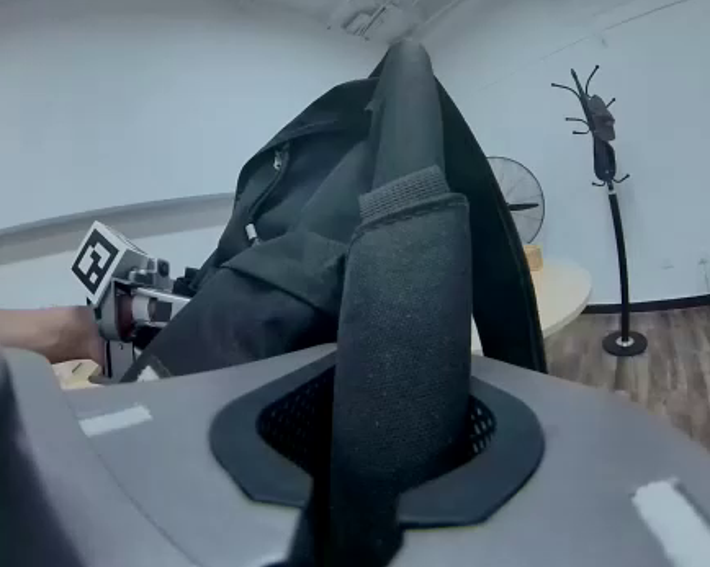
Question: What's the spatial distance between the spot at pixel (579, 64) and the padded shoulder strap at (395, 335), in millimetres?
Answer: 2388 mm

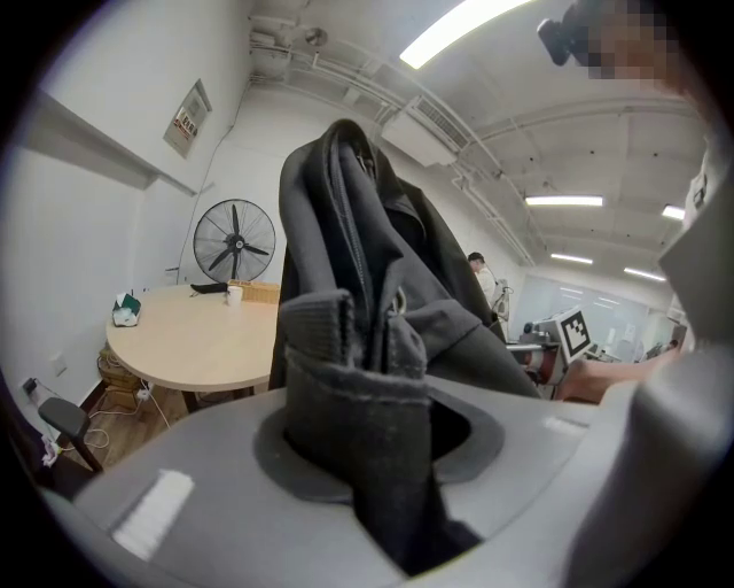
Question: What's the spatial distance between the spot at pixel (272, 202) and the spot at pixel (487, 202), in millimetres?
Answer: 3562 mm

